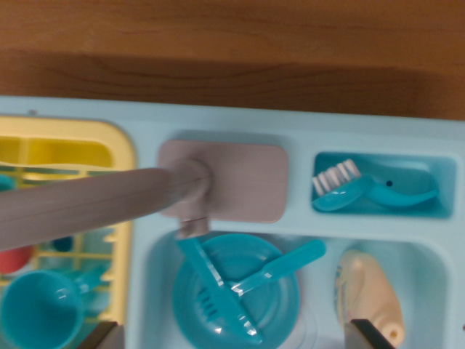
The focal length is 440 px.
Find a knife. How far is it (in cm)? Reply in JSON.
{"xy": [213, 290], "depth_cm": 34.2}
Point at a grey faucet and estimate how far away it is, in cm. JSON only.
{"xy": [94, 199], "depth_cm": 14.3}
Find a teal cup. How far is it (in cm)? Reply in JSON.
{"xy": [37, 309], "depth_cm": 33.6}
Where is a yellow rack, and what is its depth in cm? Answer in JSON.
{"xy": [72, 153], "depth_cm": 31.9}
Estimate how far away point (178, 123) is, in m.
0.291
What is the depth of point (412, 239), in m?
0.294
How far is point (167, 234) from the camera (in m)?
0.310
